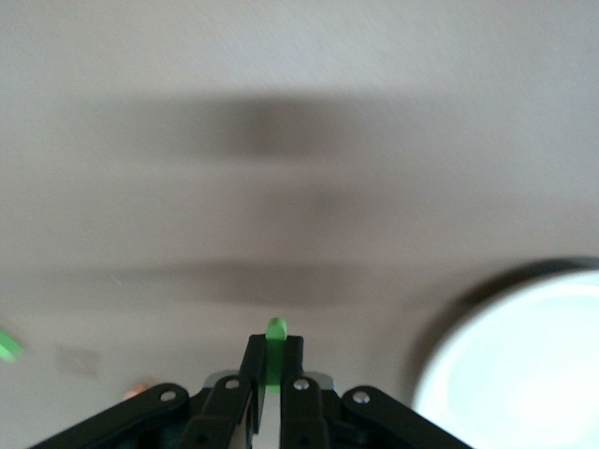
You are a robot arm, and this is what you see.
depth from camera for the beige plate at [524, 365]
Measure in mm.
roughly 242 mm

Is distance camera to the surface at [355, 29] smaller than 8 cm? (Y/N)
N

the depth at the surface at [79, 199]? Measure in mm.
roughly 208 mm

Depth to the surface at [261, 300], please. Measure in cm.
roughly 23.1 cm

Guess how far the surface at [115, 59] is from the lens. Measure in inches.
roughly 7.2 in

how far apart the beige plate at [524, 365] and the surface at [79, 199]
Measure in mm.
roughly 302 mm

